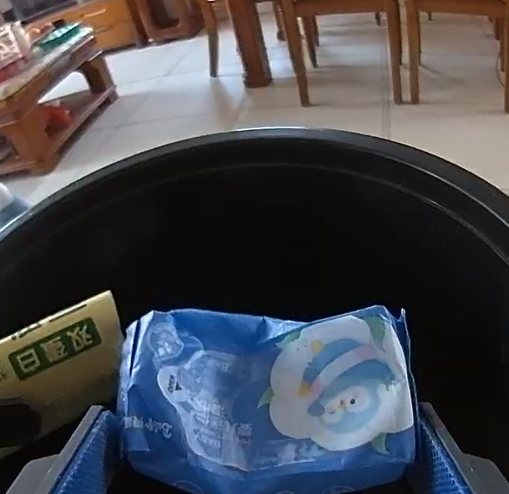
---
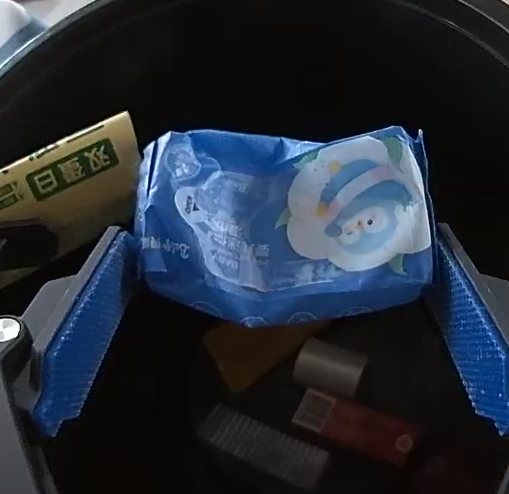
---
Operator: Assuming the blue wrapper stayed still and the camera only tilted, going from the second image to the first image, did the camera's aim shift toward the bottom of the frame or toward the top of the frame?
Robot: Toward the top of the frame
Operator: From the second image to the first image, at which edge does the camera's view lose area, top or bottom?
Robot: Bottom
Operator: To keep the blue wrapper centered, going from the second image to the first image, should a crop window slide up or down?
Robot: Down
